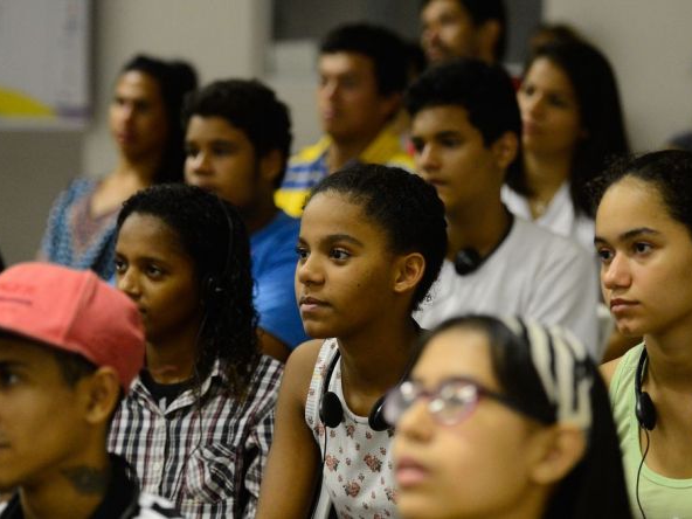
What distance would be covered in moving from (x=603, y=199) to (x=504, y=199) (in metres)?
3.88

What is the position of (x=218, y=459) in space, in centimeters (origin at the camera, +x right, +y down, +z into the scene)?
(-28, 44, 582)

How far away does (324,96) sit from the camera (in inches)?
376

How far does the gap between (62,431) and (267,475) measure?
1412 mm

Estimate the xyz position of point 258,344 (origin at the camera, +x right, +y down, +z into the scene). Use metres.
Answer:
(-0.21, 0.20, 6.32)

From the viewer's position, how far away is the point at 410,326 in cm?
572

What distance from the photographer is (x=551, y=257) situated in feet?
24.3

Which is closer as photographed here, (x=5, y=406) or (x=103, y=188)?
(x=5, y=406)

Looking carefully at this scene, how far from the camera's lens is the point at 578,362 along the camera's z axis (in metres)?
3.60

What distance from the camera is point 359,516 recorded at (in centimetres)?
552

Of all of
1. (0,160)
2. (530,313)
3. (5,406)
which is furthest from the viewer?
(0,160)

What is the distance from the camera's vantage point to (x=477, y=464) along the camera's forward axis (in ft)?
11.4

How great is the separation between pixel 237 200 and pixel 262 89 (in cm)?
52

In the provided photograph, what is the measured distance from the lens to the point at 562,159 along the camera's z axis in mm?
9046

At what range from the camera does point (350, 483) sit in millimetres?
5550

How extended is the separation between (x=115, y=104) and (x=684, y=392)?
16.2ft

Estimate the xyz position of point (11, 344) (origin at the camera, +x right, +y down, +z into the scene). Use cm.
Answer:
(-55, 14, 430)

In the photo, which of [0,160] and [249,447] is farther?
[0,160]

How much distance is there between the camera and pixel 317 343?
19.6 ft

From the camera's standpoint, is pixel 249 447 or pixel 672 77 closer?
pixel 249 447

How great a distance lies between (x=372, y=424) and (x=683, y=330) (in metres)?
0.72

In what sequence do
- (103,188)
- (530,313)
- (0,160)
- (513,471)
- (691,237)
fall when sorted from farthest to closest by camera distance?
(0,160), (103,188), (530,313), (691,237), (513,471)

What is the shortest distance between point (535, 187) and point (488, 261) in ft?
5.54
